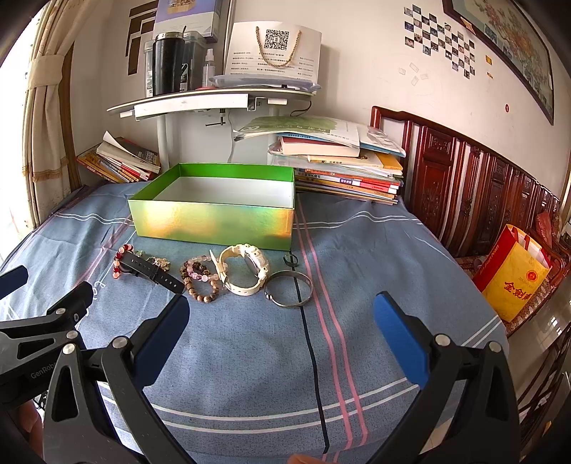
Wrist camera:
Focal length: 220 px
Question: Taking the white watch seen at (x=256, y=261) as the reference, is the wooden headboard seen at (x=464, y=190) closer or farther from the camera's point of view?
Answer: farther

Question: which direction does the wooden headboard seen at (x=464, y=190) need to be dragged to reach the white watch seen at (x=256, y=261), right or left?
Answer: left

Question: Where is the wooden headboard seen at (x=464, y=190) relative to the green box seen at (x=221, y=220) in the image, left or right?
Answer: right

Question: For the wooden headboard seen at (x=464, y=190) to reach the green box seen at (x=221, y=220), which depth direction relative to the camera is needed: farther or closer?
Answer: closer

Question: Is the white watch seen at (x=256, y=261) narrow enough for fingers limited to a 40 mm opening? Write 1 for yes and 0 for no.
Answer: 0

